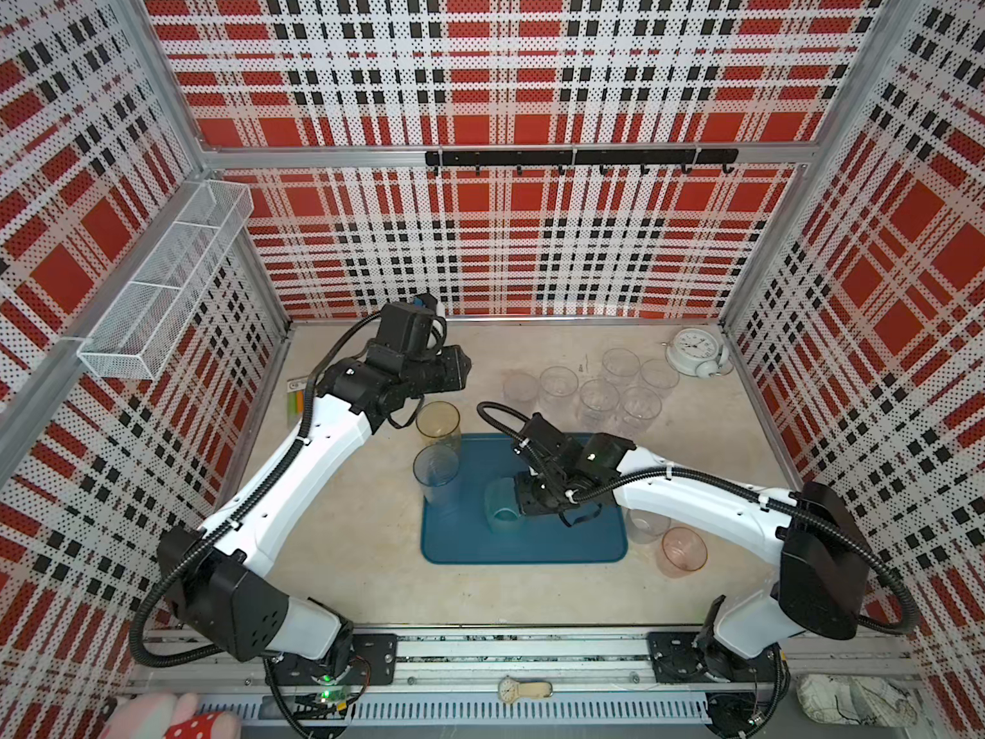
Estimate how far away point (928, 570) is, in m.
0.72
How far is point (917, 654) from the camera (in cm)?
73.5
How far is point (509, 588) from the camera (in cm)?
82.0
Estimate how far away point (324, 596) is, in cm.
82.1
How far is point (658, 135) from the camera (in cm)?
90.4
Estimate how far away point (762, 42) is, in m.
0.78
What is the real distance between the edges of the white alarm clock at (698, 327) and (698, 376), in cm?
13.0
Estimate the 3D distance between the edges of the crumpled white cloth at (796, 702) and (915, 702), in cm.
16.8
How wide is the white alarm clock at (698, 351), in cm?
13.9
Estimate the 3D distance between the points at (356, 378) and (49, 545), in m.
0.48
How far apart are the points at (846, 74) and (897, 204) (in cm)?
25.5
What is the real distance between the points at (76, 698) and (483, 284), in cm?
104.1
